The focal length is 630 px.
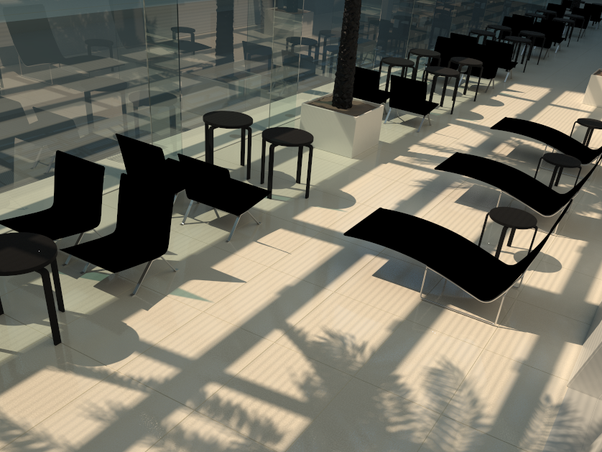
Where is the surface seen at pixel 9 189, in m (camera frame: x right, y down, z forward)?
(-3.15, -0.37, 7.04)

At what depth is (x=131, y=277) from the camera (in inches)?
255

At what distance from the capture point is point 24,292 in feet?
19.9

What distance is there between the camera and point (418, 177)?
979cm

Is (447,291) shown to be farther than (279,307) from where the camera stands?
Yes

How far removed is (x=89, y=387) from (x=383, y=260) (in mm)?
3657

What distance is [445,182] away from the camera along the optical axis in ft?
31.8

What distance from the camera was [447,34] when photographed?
17559 millimetres

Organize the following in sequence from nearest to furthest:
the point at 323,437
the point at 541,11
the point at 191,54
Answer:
the point at 323,437 < the point at 191,54 < the point at 541,11

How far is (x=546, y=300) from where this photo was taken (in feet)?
22.1

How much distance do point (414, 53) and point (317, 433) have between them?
1138 cm

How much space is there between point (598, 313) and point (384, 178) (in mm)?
4101

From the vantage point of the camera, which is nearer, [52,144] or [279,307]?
[279,307]

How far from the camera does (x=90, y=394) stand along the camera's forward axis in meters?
4.83

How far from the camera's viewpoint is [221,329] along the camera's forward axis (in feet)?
18.9

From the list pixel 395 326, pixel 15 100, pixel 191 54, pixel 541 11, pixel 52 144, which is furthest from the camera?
pixel 541 11

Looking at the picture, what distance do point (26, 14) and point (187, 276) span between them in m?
3.01

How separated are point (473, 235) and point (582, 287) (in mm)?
1543

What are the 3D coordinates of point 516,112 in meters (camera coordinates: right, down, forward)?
(4.60, -2.37, 13.82)

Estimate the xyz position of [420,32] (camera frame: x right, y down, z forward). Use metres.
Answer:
(2.73, -4.31, 15.14)

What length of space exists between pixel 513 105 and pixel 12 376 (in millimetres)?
12328

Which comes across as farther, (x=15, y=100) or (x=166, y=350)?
(x=15, y=100)

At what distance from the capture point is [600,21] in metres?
29.0
